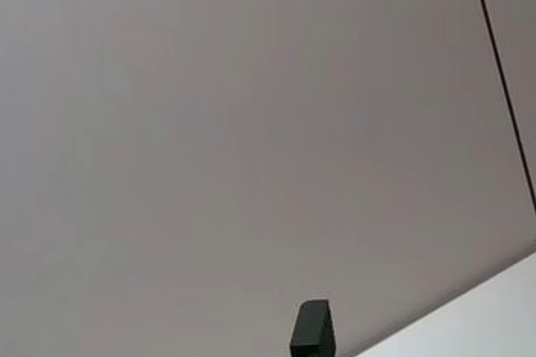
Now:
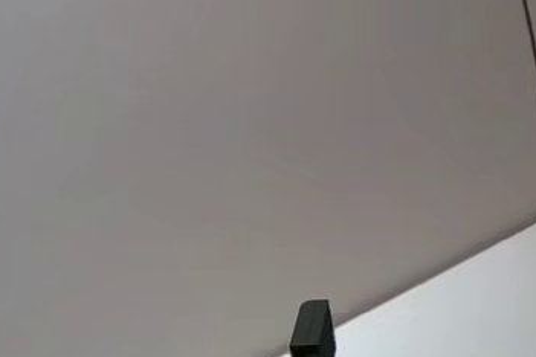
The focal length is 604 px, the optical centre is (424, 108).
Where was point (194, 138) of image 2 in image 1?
[171, 188]
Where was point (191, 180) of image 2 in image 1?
[168, 231]
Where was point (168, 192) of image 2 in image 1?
[145, 244]
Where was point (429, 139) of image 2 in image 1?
[409, 180]
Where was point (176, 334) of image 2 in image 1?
out of view
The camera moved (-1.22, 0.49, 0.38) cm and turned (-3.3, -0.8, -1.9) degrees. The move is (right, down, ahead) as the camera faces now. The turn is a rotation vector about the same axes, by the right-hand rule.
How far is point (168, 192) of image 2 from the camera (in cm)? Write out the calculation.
Match in image 1: (145, 244)
Lens distortion: small
Corrected for the turn = (145, 244) rotated by (3.3, 0.8, 1.9) degrees = (154, 198)
Parallax in x = 154 - 168 = -14 px
Pixels from centre = 154 - 424 = -270 px
Depth = (focal length * move right - pixels from centre * move ahead) / parallax = (604 * (-1.22) - (-270) * 0.38) / (-14) = (-736.88 - (-102.6)) / (-14) = -634.28 / (-14) = 45.3 cm
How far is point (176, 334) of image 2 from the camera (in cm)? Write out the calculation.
Match in image 1: out of view, so can't triangulate
Depth by eye ~ 46.6 cm
